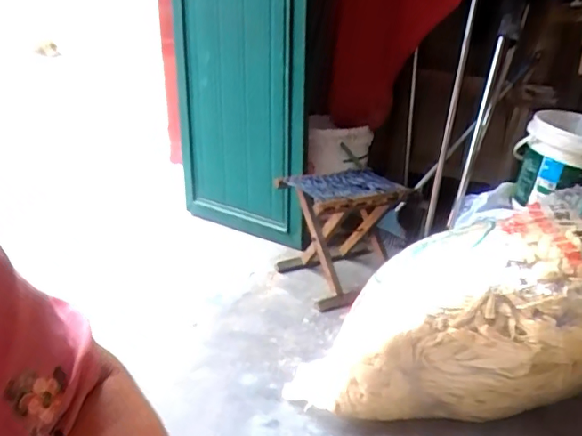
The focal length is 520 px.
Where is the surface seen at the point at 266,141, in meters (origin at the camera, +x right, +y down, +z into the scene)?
(-0.073, -0.228, 1.561)

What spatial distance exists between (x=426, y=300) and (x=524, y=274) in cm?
21.1

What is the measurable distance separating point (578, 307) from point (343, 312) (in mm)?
645

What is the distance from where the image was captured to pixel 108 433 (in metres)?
0.27

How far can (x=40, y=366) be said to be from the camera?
25.5cm

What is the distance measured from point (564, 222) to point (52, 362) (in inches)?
34.56

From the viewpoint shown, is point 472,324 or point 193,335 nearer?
point 472,324

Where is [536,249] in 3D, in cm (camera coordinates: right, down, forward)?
(39.7, 5.1, 84.4)

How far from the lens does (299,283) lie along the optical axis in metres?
1.50

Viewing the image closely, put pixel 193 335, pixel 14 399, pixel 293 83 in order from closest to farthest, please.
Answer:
pixel 14 399 < pixel 193 335 < pixel 293 83

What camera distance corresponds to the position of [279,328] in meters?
1.22

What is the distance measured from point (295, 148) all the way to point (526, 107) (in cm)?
93.9

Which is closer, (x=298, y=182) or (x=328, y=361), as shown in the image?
(x=328, y=361)

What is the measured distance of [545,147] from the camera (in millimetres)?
1450

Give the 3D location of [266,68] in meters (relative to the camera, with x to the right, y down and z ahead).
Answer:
(-0.070, -0.425, 1.484)

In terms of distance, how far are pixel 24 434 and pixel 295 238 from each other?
1447 mm

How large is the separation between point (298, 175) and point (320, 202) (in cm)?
24.4

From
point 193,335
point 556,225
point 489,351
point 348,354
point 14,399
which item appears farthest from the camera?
point 193,335

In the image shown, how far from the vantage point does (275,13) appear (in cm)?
143.6

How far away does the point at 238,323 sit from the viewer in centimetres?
125.5

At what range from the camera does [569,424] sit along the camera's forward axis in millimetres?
926

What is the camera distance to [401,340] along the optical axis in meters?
0.86

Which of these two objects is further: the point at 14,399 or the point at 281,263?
the point at 281,263
